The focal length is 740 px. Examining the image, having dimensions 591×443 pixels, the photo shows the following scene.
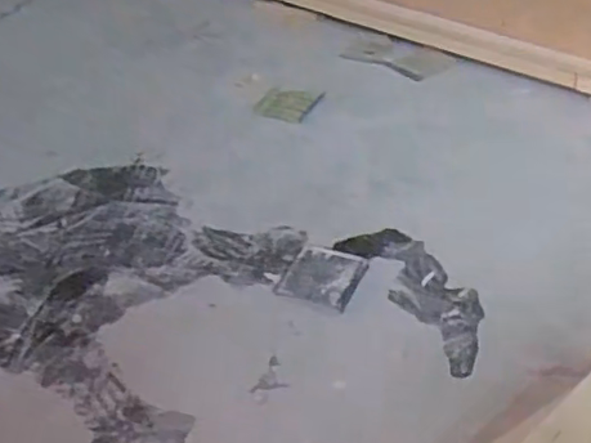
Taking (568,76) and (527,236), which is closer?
(527,236)

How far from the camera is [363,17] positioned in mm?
1782

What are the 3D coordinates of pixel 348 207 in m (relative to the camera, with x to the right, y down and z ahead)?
(0.092, -0.024, 1.283)

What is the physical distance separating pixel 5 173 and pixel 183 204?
372mm

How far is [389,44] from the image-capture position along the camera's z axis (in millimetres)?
1668

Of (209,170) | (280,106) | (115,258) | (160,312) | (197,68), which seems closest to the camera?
(160,312)

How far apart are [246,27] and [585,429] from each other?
4.443ft

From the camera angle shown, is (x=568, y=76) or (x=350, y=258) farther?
(x=568, y=76)

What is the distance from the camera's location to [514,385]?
0.992m

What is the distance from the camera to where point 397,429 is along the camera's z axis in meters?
0.966

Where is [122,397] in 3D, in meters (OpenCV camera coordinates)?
(-0.236, 0.241, 1.024)

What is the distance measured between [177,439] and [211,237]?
408 mm

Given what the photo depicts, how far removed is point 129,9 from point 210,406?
1.366 meters

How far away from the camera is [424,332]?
1055mm

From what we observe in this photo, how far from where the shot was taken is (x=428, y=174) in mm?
1320

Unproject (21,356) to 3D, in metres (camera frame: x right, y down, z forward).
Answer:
(-0.403, 0.198, 1.103)

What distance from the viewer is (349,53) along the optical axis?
1674mm

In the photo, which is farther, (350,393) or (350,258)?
(350,258)

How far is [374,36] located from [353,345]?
2.957 feet

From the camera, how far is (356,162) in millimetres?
1368

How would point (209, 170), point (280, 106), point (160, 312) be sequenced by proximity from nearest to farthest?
1. point (160, 312)
2. point (209, 170)
3. point (280, 106)

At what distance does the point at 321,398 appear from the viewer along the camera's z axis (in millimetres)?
1001

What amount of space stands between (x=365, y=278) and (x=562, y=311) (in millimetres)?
295
